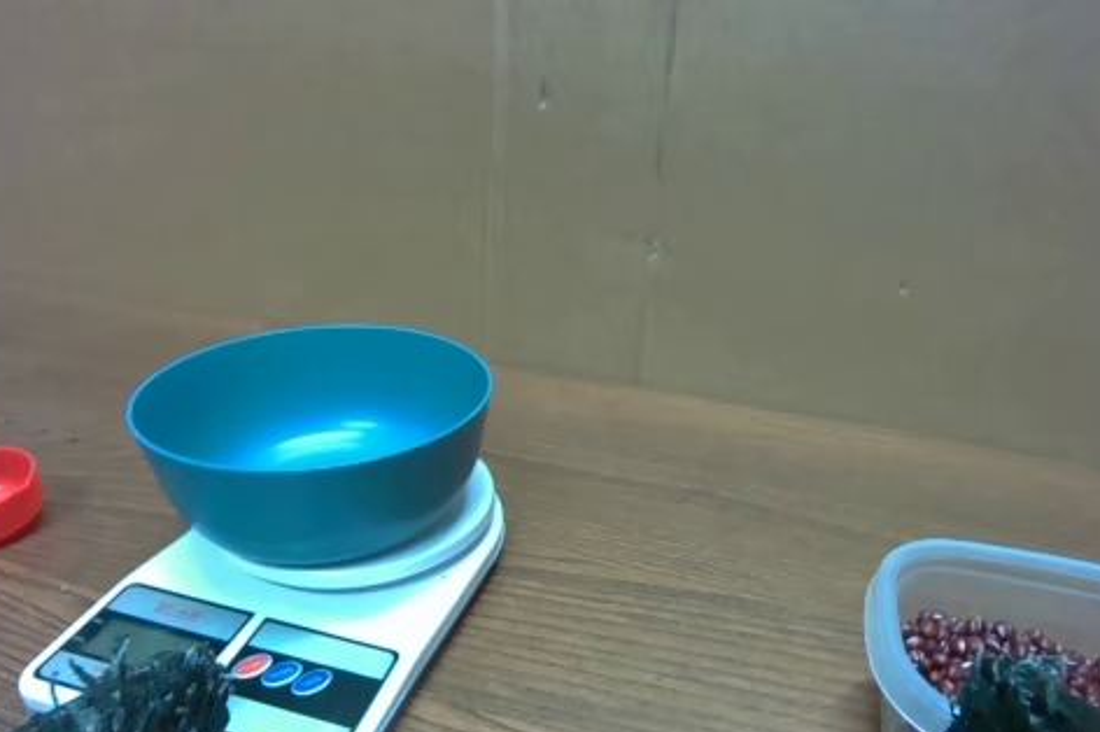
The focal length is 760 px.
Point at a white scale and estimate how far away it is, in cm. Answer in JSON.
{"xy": [325, 637], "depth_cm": 32.9}
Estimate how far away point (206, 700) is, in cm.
9.1
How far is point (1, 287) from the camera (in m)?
0.809
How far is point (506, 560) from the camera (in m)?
0.420
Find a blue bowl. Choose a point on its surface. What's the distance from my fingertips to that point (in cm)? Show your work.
Where the fingertips would meet: pixel (593, 694), depth ≈ 9.5 cm
Blue bowl: pixel (308, 427), depth ≈ 44.4 cm
Forward = object depth - fingertip depth = 44.4 - 9.5 = 34.9 cm
Right of the fingertips ≈ -16.8 cm
Down from the fingertips ≈ -2.8 cm
Distance = sqrt(forward^2 + right^2 + down^2) = sqrt(34.9^2 + (-16.8)^2 + (-2.8)^2) = 38.8 cm
